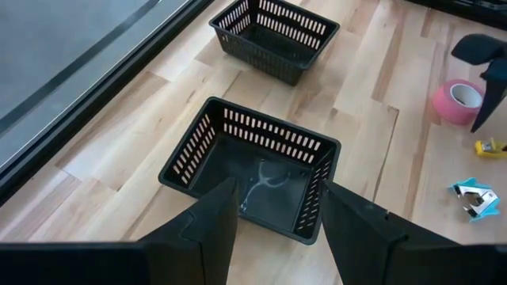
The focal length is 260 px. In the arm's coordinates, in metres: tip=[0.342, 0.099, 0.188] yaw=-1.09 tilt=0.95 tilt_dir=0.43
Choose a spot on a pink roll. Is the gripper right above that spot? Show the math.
Pink roll: at (458, 96)
Spot straight below the gripper: (255, 264)
Error right in the image ≈ 0.294 m
Error up in the image ≈ 0.219 m
Image right, in the arm's axes = (cos(yaw), sin(yaw)) = (cos(-1.09), sin(-1.09)) = (0.462, -0.887)
Image up, in the arm's axes = (-sin(yaw), cos(yaw)) = (0.887, 0.462)
Move = error right × image right + error up × image up = 0.294 × (0.462, -0.887) + 0.219 × (0.887, 0.462) = (0.330, -0.160) m
Goal = tip + move = (0.342, 0.099) + (0.330, -0.160) = (0.672, -0.061) m
Distance to move = √(0.330² + (-0.160)²) = 0.367 m
Lined up (within 0.02 m)? 0.367 ≥ 0.02, so no
